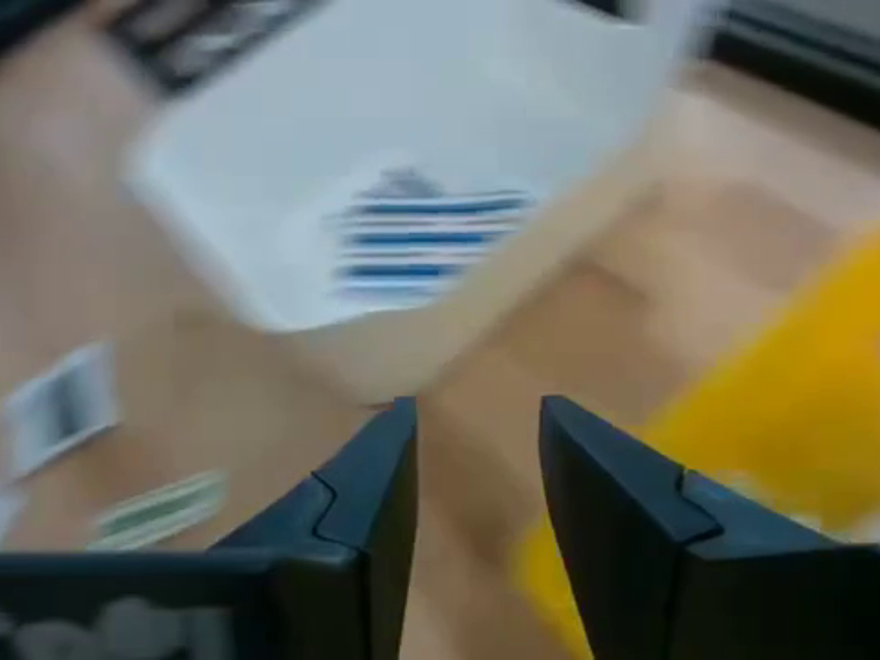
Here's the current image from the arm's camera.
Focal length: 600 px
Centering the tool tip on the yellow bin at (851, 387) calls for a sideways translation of thirteen centimetres right.
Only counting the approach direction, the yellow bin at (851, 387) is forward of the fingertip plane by nine centimetres.
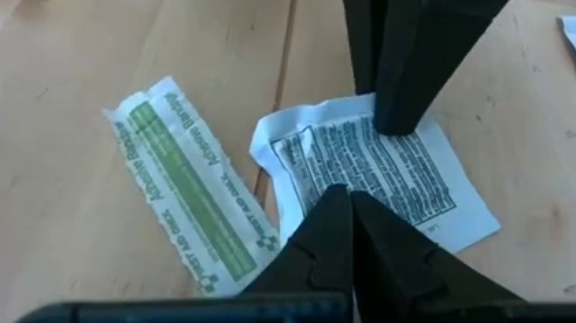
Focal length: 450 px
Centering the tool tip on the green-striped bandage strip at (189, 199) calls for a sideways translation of four centimetres left.
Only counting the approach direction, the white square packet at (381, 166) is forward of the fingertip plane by one centimetre.
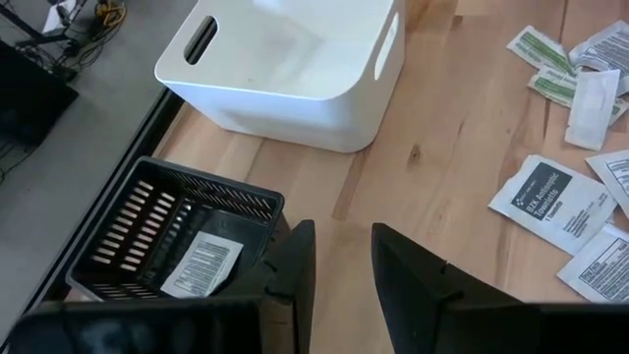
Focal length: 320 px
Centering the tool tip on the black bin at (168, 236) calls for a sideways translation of fifteen centimetres left.
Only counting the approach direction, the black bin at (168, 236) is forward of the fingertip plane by sixteen centimetres.
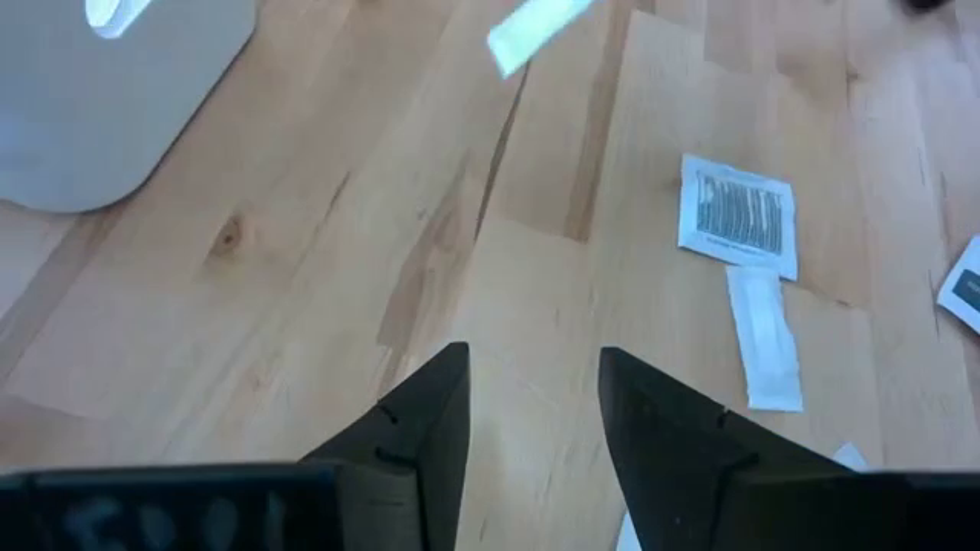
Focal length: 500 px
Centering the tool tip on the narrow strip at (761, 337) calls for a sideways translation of ten centimetres right.
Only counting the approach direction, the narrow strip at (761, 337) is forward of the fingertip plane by eight centimetres.
